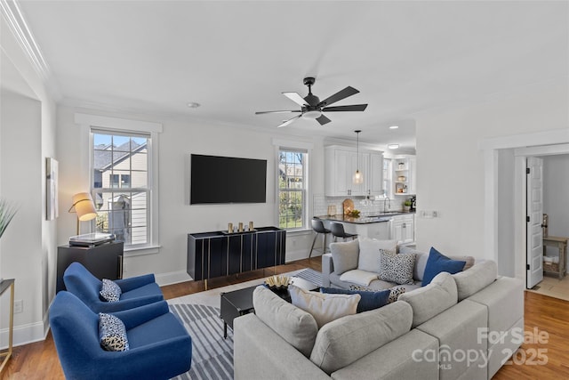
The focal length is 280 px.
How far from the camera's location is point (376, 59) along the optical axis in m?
2.56

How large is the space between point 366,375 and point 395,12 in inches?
84.3

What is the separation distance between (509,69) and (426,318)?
8.52 feet

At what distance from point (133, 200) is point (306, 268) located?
3103 millimetres

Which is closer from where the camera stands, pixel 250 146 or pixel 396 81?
pixel 396 81

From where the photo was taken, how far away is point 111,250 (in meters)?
3.40

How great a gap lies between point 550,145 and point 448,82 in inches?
66.5

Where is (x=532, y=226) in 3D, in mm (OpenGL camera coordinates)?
(3638, -534, -4152)

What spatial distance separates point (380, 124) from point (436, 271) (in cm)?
302

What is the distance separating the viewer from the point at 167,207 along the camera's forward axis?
4.37 meters

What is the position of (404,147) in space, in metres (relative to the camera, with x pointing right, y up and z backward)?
(3.26, 1.16, -7.68)

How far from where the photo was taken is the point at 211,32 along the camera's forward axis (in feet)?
7.03

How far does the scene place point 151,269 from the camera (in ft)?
13.9

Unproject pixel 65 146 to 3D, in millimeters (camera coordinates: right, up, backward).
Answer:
(-2827, 562, -3658)

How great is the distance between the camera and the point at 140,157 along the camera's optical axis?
13.9 feet

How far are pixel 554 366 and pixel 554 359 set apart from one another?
11 cm

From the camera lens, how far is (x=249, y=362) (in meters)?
1.66

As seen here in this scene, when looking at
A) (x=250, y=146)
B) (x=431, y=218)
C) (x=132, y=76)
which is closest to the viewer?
(x=132, y=76)

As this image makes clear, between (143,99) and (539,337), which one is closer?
(539,337)

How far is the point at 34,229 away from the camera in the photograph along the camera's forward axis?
9.09 ft

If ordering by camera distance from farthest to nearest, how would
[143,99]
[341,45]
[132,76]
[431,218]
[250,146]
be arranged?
1. [250,146]
2. [431,218]
3. [143,99]
4. [132,76]
5. [341,45]

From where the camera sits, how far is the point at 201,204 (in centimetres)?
463

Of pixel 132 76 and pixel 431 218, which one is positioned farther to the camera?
pixel 431 218
